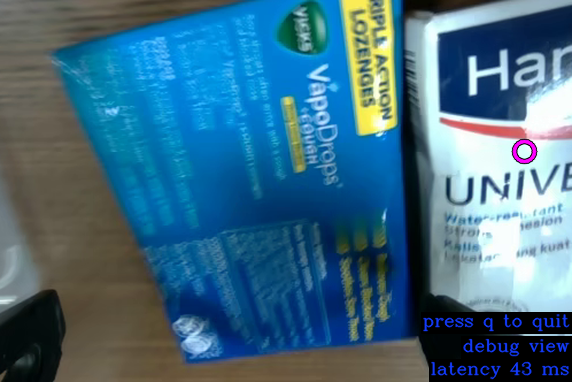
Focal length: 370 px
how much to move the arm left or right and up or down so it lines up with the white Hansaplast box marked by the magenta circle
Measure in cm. 6.2 cm to the right and 4.1 cm up, then it's aligned.
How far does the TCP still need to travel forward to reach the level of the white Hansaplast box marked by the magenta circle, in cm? 0.6 cm or so.
